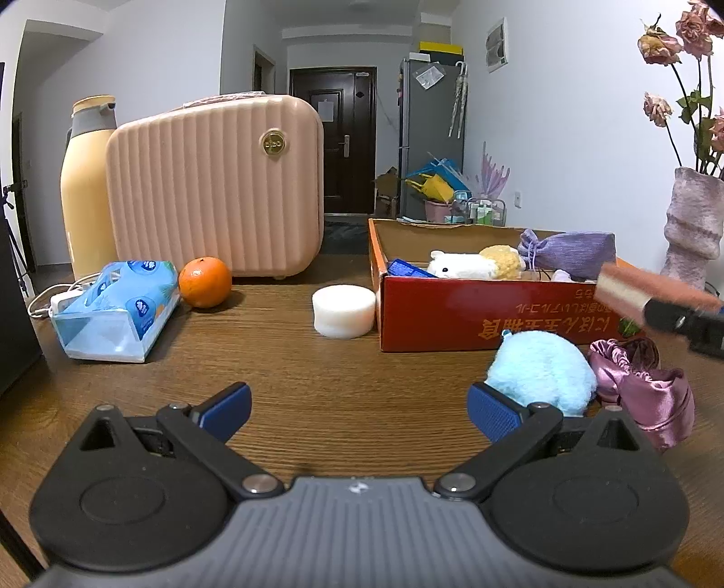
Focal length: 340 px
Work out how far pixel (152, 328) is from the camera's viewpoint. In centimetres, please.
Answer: Maybe 27.6 cm.
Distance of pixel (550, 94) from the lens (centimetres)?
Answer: I'd say 117.4 cm.
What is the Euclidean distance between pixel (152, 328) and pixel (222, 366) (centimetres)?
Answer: roughly 8.6 cm
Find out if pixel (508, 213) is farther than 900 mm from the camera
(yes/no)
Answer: yes
